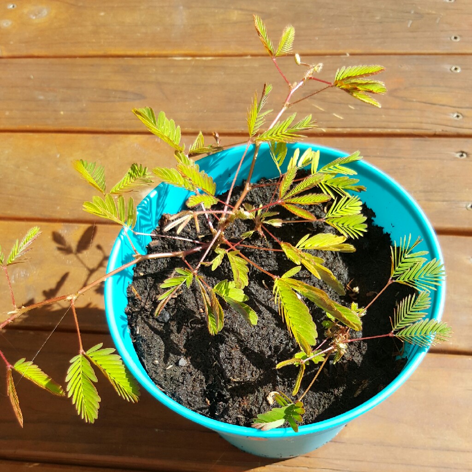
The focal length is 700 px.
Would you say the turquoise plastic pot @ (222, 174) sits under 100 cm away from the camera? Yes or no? yes
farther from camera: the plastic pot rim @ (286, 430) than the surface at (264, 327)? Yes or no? no
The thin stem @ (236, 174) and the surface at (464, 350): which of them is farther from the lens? the surface at (464, 350)
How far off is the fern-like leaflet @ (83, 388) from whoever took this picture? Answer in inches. about 15.1 in
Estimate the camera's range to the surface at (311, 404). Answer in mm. about 436 mm
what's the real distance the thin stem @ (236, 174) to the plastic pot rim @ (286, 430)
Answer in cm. about 14.8 cm
